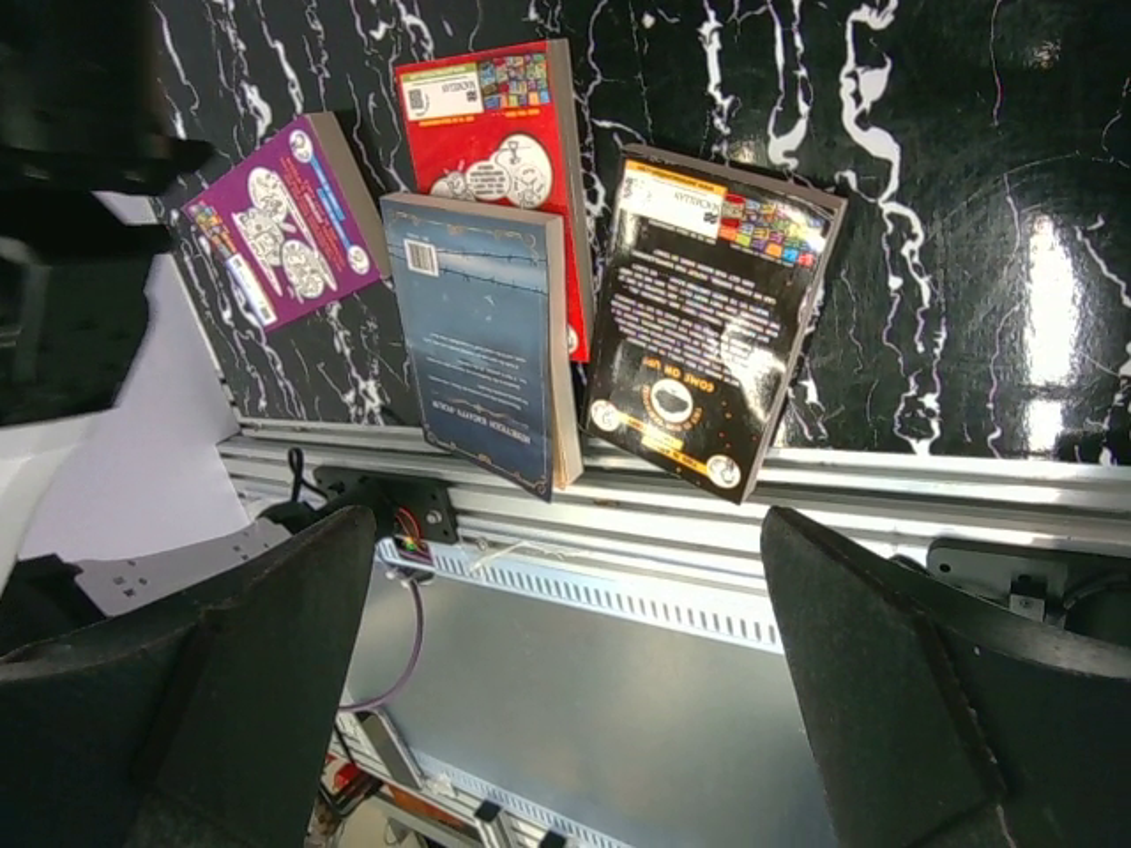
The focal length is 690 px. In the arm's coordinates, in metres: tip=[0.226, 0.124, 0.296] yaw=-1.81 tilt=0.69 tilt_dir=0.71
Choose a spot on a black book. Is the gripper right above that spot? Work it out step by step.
Black book: at (720, 251)
Spot straight below the gripper: (873, 249)
Offset right in the picture ≈ -0.076 m
Offset up in the picture ≈ -0.007 m
Picture right, in the arm's axes = (cos(yaw), sin(yaw)) = (cos(-1.81), sin(-1.81)) = (-0.237, -0.972)
Picture up, in the arm's axes = (-sin(yaw), cos(yaw)) = (0.972, -0.237)
Move = offset right × picture right + offset up × picture up = -0.076 × (-0.237, -0.972) + (-0.007) × (0.972, -0.237) = (0.011, 0.076) m
New position = tip + move = (0.226, 0.124) + (0.011, 0.076) = (0.237, 0.200) m
Length of the move = √(0.011² + 0.076²) = 0.077 m
Lined up (within 0.02 m)? 0.077 ≥ 0.02, so no
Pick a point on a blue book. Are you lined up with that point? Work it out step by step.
Blue book: at (478, 265)
Spot straight below the gripper: (873, 249)
Offset right in the picture ≈ -0.238 m
Offset up in the picture ≈ -0.033 m
Picture right, in the arm's axes = (cos(yaw), sin(yaw)) = (cos(-1.81), sin(-1.81)) = (-0.237, -0.972)
Picture up, in the arm's axes = (-sin(yaw), cos(yaw)) = (0.972, -0.237)
Move = offset right × picture right + offset up × picture up = -0.238 × (-0.237, -0.972) + (-0.033) × (0.972, -0.237) = (0.024, 0.239) m
New position = tip + move = (0.226, 0.124) + (0.024, 0.239) = (0.250, 0.363) m
Length of the move = √(0.024² + 0.239²) = 0.240 m
Lined up (within 0.02 m)? 0.240 ≥ 0.02, so no
